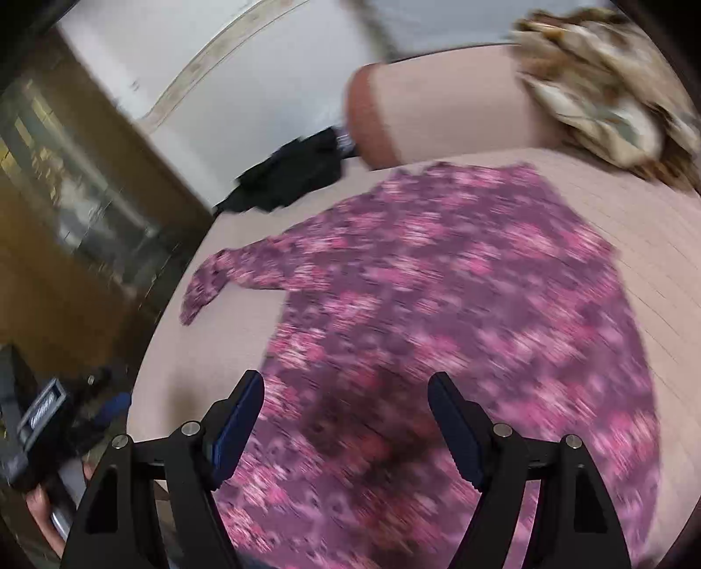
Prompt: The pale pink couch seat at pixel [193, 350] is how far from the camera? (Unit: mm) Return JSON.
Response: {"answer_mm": 443}

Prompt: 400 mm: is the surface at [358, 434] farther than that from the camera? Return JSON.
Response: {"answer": false}

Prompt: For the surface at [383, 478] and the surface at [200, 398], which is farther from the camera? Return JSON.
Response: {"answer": "surface at [200, 398]"}

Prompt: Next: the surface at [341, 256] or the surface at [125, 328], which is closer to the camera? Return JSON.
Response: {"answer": "surface at [341, 256]"}

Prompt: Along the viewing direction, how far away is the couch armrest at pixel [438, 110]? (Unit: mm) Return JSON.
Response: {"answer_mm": 404}

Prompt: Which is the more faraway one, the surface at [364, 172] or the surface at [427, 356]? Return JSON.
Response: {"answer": "surface at [364, 172]"}

